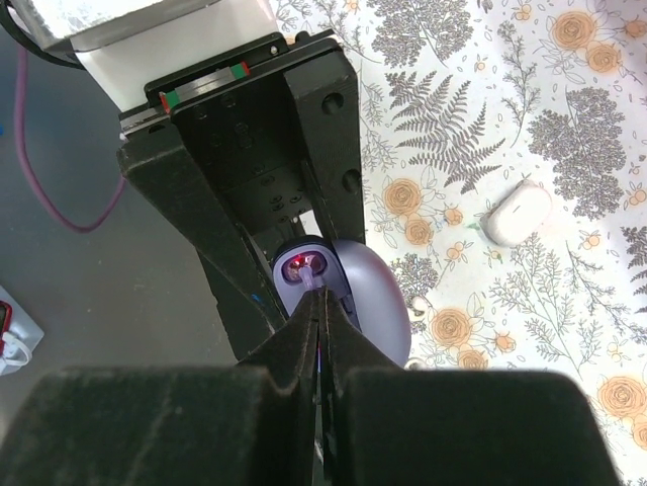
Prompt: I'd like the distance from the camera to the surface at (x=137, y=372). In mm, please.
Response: about 34 mm

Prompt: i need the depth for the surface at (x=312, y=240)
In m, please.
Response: about 0.159 m

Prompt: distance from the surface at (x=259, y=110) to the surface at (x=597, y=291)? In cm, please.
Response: about 39.6 cm

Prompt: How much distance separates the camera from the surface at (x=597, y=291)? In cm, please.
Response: about 38.8 cm

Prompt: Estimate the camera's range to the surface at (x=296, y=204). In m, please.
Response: about 0.200 m

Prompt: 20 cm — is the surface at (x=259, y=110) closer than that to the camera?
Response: yes

